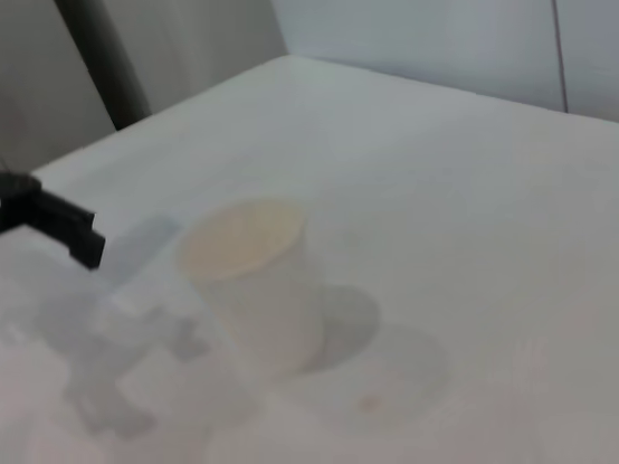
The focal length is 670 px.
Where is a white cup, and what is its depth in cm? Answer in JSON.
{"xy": [282, 321], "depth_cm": 35.5}
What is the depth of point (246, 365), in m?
0.39
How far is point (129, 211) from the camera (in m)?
0.60
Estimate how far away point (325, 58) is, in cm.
80.1
